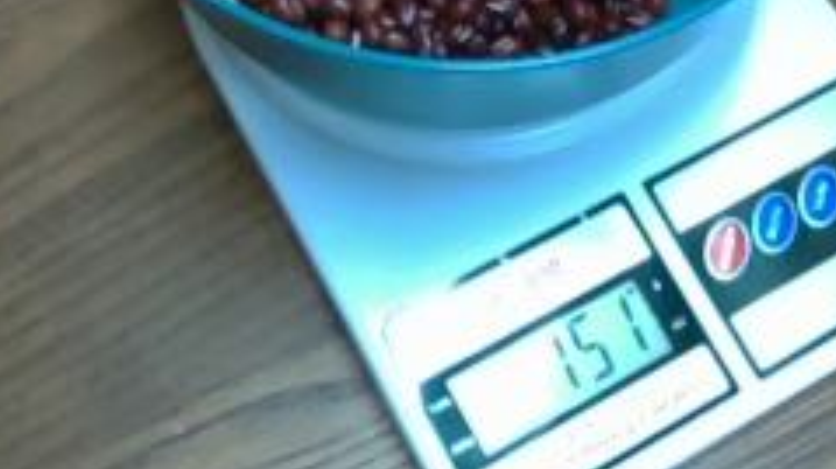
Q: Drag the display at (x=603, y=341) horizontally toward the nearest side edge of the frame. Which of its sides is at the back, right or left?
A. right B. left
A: B. left
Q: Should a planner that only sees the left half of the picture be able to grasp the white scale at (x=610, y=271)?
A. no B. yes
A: A. no
